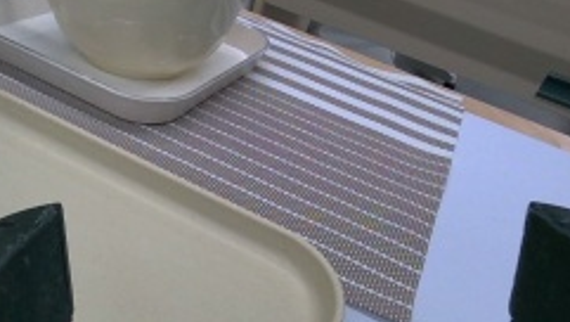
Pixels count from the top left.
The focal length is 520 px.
1. How far is the point at (244, 43) from where the picture was taken? Answer in millimeters. Number only.
366
2. I'm checking: the point at (162, 159) further than 410 millimeters from the camera? Reply YES or NO.
NO
3. Depth to the point at (441, 31), please. Answer in millimeters. Number only.
1368
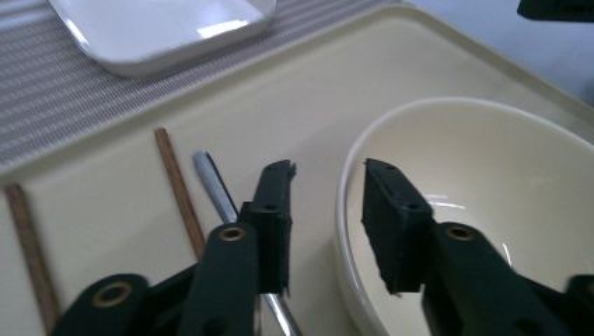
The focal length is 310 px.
4. How far is the point at (342, 65) from where the picture was taken? Answer in millimeters. Number only.
239
5. I'm checking: the point at (3, 136) further than 300 millimeters from the camera? Reply YES or NO.
NO
6. Depth to the point at (16, 90), please. Answer in millimeters. Number only.
190
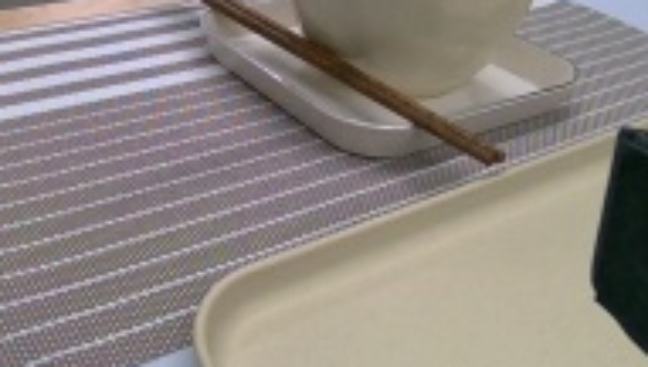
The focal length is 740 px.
7. How far is the point at (490, 120) from where the picture was taken? Answer in millimeters. Number only.
345
8. I'm checking: the point at (167, 365) further than 90 millimeters from the camera? Reply YES or NO.
YES
9. Depth to the point at (171, 154), please. Answer in millimeters. Number only.
298
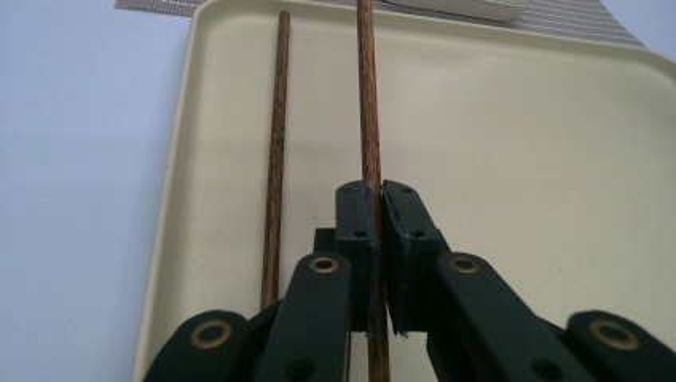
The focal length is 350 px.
10. How far is the point at (338, 144) from where the picture was taken? Answer in millimeters. Number only.
169
11. I'm checking: the point at (620, 48) further than 200 millimeters from the camera? Reply YES or NO.
YES
12. Depth to the point at (544, 38), please. Answer in millimeters. Number only.
264
